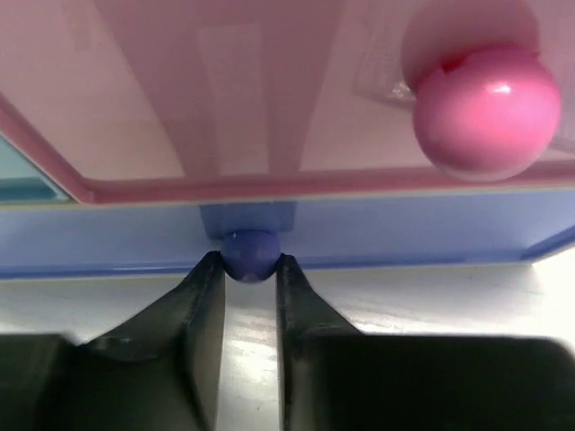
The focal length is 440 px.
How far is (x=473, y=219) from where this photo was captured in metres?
0.129

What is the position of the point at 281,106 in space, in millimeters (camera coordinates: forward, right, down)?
(69, -1, -17)

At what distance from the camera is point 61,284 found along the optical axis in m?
0.169

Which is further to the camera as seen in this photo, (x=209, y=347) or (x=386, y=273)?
(x=386, y=273)

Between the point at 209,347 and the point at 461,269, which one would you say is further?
the point at 461,269

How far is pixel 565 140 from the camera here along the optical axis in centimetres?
8.3

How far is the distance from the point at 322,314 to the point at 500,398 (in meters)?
0.061

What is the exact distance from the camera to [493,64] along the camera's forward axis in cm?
5.6

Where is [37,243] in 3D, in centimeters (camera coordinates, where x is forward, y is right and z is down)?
(13.1, -7.8, 0.9)

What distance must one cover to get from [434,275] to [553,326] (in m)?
0.048

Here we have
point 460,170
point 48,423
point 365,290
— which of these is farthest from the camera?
point 365,290

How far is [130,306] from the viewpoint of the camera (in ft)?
0.546

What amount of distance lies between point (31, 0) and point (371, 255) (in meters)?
0.132

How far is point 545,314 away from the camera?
172mm

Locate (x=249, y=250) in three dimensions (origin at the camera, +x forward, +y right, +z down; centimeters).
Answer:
(12.9, -1.1, 1.0)

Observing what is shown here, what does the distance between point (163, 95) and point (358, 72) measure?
0.029 metres

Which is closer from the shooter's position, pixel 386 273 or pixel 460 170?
pixel 460 170

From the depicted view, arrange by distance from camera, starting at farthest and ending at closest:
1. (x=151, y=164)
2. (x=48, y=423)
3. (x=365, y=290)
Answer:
(x=365, y=290)
(x=151, y=164)
(x=48, y=423)

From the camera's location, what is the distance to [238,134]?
7.6cm

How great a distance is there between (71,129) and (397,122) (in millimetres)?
55

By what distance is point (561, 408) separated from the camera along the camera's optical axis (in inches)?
1.24

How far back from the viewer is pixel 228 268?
0.134 meters

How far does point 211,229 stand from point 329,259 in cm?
5.3
